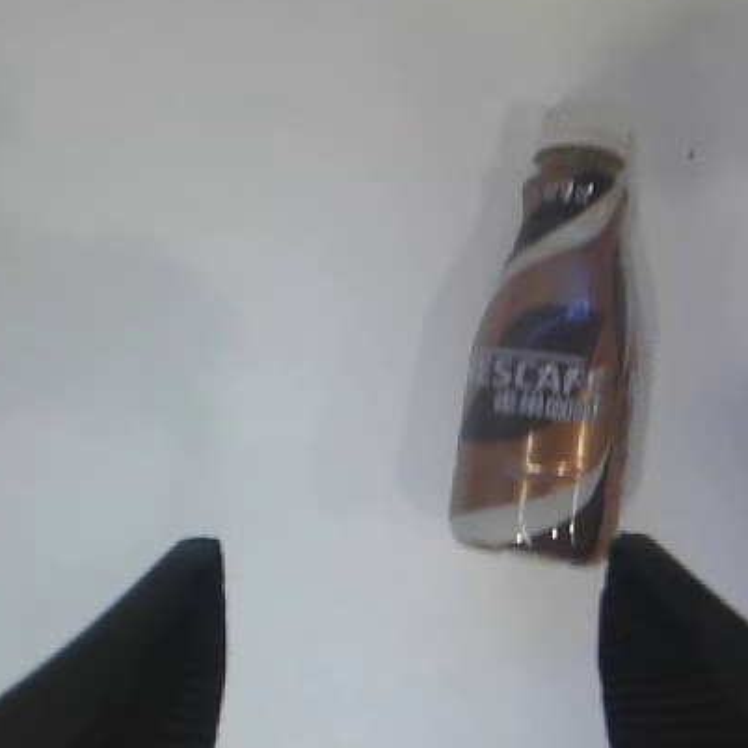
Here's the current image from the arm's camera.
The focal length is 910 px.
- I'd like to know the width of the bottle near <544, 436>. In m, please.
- 0.051 m.
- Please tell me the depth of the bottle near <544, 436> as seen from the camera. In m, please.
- 0.294 m.
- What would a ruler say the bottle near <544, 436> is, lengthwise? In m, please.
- 0.149 m.
